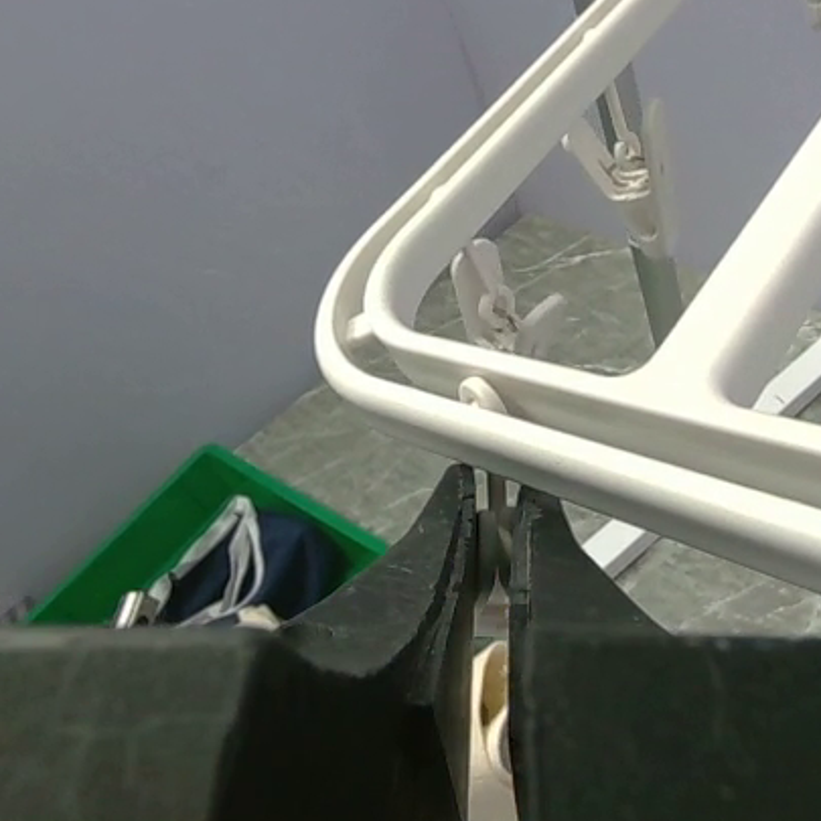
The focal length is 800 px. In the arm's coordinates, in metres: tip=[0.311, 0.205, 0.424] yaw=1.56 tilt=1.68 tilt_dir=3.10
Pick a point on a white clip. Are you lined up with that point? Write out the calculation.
White clip: at (485, 301)
Spot straight below the gripper: (501, 488)
Offset right in the picture ≈ -0.001 m
Offset up in the picture ≈ 0.044 m
Picture right, in the arm's axes = (cos(yaw), sin(yaw)) = (cos(1.56), sin(1.56)) = (0.011, 1.000)
Picture up, in the arm's axes = (-sin(yaw), cos(yaw)) = (-1.000, 0.011)
Move = offset right × picture right + offset up × picture up = -0.001 × (0.011, 1.000) + 0.044 × (-1.000, 0.011) = (-0.044, -0.001) m
Goal = tip + move = (0.311, 0.205) + (-0.044, -0.001) = (0.267, 0.204) m
Distance to move = √((-0.044)² + (-0.001)²) = 0.044 m
Lined up (within 0.02 m)? 0.044 ≥ 0.02, so no
